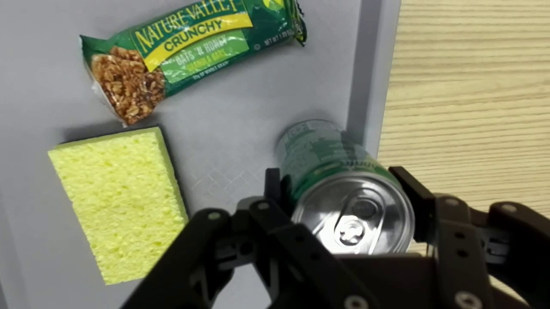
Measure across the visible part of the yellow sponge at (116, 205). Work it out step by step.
Real size ≈ 7.3 cm
Edge pixels: (77, 219), (178, 185)
Size in pixels = sqrt((178 - 77)^2 + (219 - 185)^2) = 107 px
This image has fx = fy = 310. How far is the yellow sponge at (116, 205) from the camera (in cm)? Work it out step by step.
Distance = focal length * real size / size in pixels = 310 * 7.3 / 107 = 21.1 cm
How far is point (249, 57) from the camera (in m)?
0.208
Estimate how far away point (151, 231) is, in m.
0.224
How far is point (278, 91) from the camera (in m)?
0.217
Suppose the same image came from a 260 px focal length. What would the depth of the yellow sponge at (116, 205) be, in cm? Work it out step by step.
Distance = focal length * real size / size in pixels = 260 * 7.3 / 107 = 17.7 cm
